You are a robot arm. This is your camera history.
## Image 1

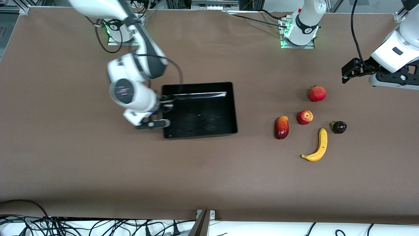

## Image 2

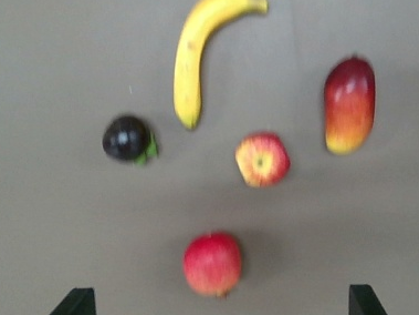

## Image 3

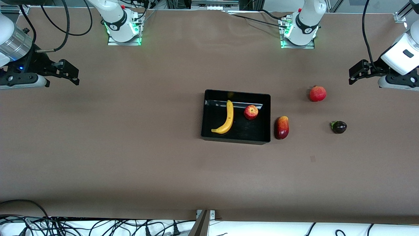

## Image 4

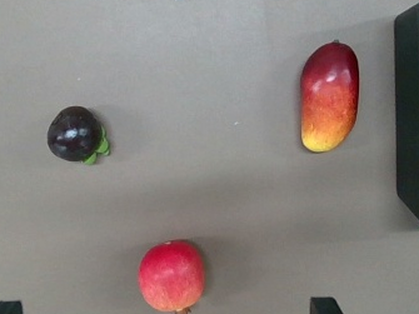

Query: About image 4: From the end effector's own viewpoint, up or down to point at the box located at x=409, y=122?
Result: up
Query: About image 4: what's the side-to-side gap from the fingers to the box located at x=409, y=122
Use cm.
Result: right by 23.3 cm
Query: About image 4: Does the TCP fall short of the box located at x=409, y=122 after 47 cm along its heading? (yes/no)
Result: no
